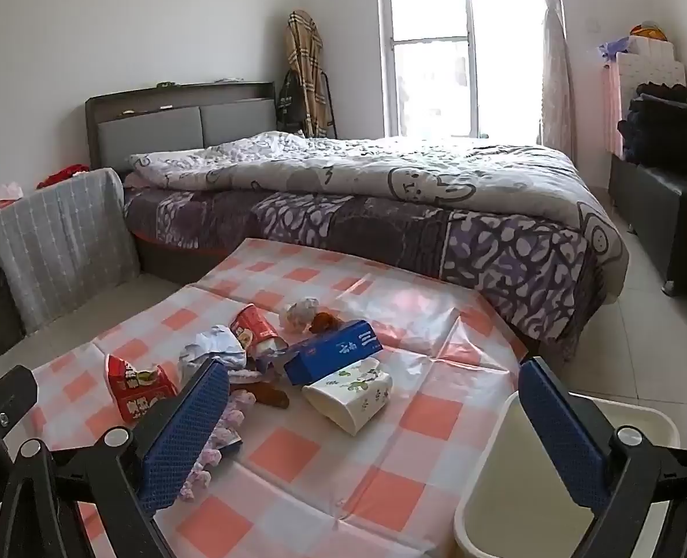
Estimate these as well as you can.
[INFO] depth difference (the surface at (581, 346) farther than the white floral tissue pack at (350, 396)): 0.430 m
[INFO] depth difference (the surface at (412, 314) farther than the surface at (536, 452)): 0.246 m
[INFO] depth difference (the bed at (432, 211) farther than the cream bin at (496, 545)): 0.467 m
